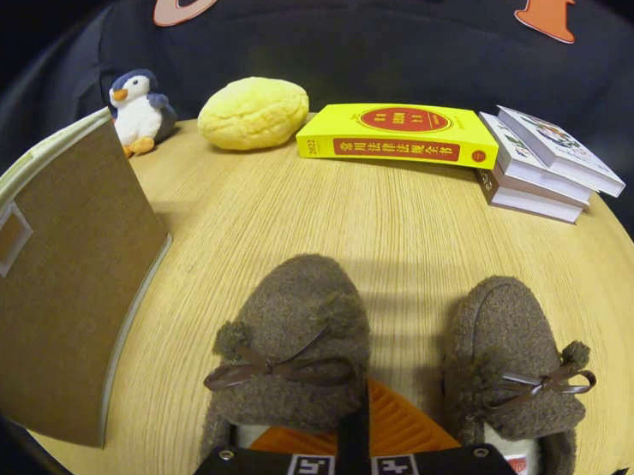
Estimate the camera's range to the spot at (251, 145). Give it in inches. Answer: approx. 15.3 in
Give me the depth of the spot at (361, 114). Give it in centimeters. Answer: approx. 40.6 cm
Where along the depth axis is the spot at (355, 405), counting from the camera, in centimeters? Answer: approx. 9.5 cm
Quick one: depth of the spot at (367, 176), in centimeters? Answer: approx. 35.5 cm
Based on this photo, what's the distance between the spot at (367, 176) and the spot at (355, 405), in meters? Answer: approx. 0.315 m
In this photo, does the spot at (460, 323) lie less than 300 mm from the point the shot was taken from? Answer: yes
